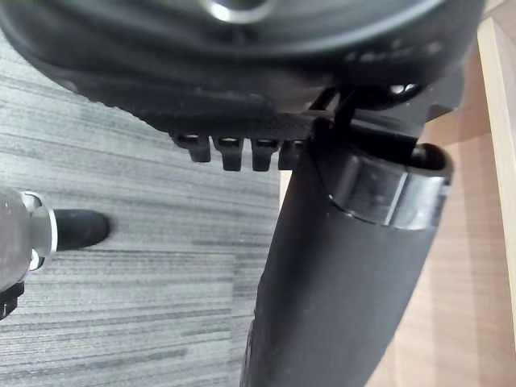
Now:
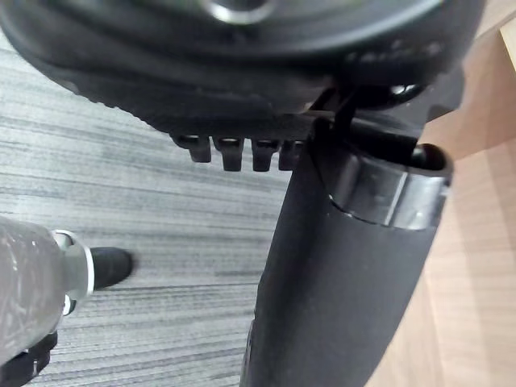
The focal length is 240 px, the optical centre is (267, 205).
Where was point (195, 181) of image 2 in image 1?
[176, 150]
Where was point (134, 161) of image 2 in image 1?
[113, 126]
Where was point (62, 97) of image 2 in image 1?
hidden
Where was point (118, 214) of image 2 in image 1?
[96, 178]
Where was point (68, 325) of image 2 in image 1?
[45, 280]
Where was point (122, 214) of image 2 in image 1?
[101, 179]
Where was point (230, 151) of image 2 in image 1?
on the gripper
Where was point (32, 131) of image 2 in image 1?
[9, 87]
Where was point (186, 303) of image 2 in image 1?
[162, 267]
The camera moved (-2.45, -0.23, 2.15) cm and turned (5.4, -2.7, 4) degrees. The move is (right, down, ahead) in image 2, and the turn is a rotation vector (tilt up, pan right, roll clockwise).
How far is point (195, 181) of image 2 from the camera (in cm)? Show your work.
Same point in image 1: (176, 150)
Lens distortion: small
Without the rotation = (176, 150) rotated by (-5.4, 2.7, -4) degrees = (187, 180)
Parallax in x = 187 - 195 = -8 px, too small to triangulate
Estimated depth ~ 52.8 cm
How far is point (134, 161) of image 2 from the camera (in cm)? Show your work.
Same point in image 1: (113, 126)
Lens distortion: small
Without the rotation = (113, 126) rotated by (-5.4, 2.7, -4) degrees = (128, 162)
Parallax in x = 128 - 134 = -6 px, too small to triangulate
Estimated depth ~ 48.5 cm
